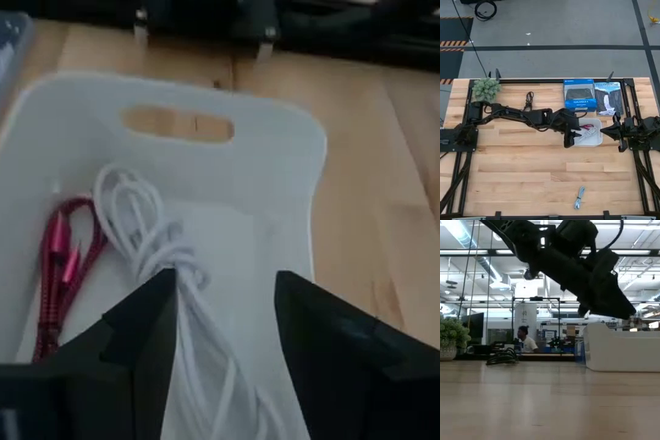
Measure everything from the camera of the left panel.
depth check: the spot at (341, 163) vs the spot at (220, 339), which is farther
the spot at (341, 163)
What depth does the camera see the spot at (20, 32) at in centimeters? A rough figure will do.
~30 cm
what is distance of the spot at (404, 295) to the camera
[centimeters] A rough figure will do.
~24 cm
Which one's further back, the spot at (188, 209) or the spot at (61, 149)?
the spot at (188, 209)
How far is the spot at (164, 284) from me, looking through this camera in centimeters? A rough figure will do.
~9 cm
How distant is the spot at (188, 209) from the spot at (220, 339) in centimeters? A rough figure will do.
~8 cm
